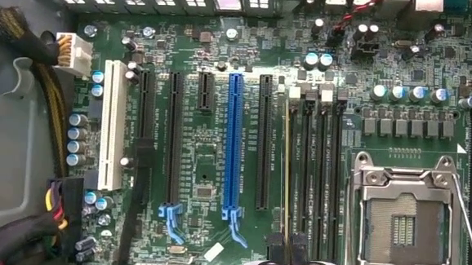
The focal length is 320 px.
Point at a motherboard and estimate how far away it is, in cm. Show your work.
Pixel: (256, 129)
Endpoints: (71, 166), (469, 164)
Apparent size = √((469 - 71)² + (166 - 164)²) = 398 px
Real size ≈ 27.4 cm
Depth = focal length · real size / apparent size = 320 · 27.4 / 398 = 22.0 cm
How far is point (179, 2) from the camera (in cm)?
20.9
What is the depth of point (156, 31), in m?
0.23
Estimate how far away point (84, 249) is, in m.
0.21
